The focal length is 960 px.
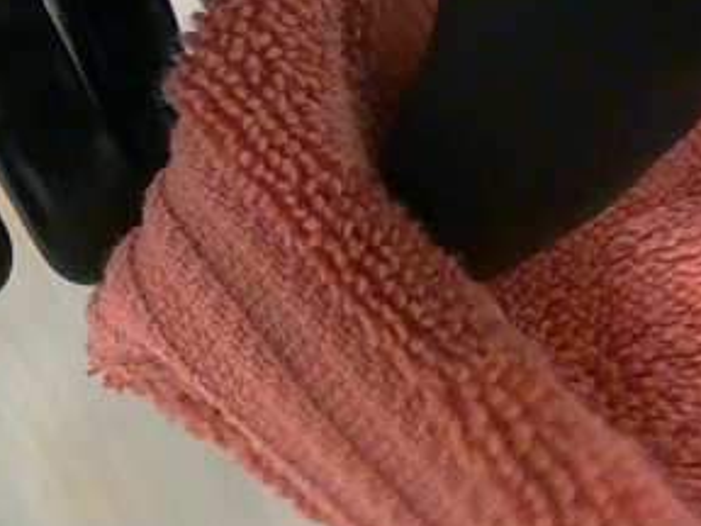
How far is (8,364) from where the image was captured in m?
0.522

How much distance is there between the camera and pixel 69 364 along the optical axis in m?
0.522

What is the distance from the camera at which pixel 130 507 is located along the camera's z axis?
514 mm

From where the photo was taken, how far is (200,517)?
51.3 centimetres
